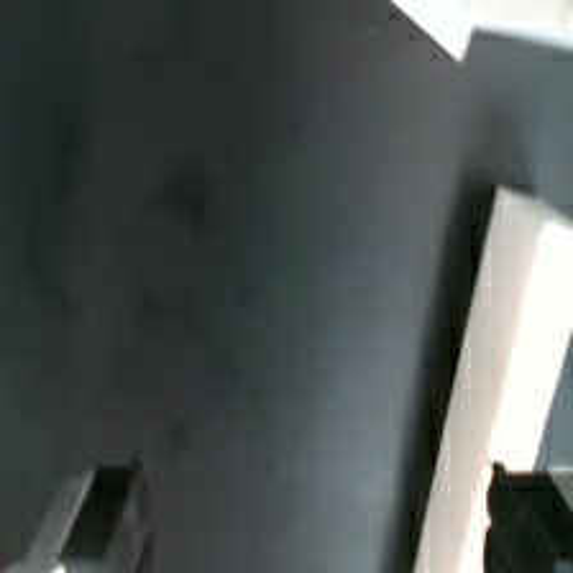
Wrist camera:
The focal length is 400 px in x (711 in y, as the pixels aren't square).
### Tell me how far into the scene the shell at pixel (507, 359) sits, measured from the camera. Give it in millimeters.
Maybe 156 mm.

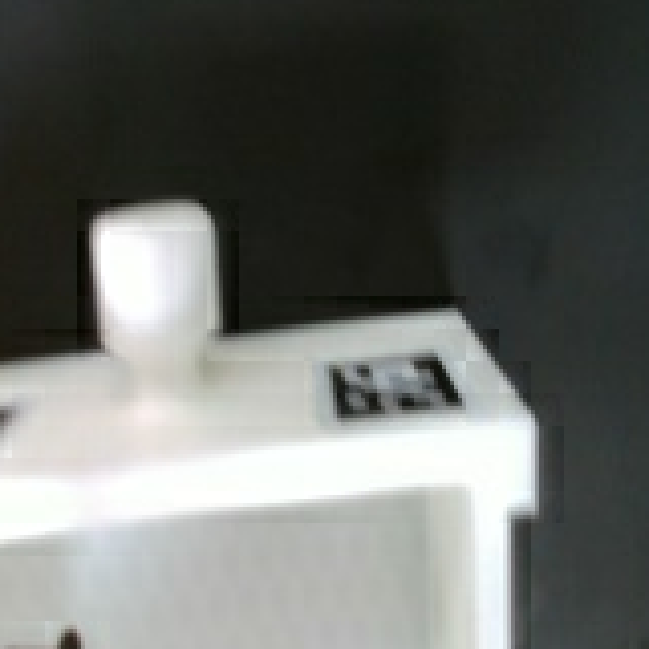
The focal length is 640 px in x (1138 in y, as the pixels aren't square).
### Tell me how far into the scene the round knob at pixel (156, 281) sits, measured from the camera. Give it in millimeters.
Maybe 100 mm.

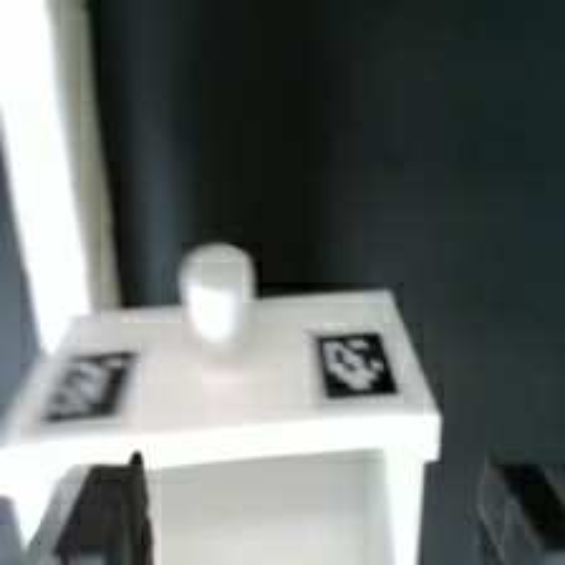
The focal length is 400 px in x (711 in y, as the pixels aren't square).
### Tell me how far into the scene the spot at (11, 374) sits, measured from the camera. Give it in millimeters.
Maybe 188 mm.

